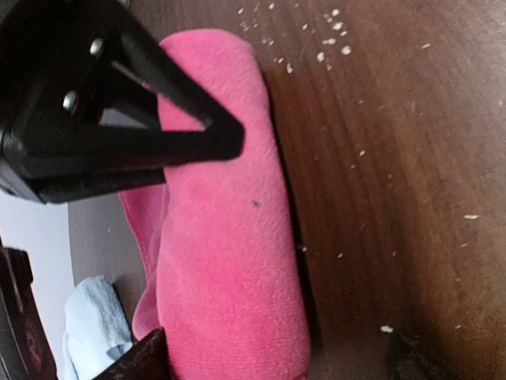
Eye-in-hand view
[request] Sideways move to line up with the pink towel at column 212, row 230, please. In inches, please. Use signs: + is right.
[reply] -0.9
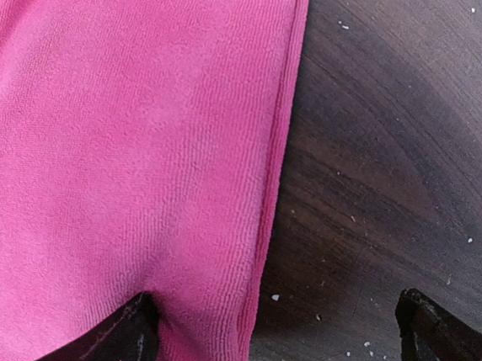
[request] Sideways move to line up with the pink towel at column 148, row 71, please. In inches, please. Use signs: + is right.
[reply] -1.9
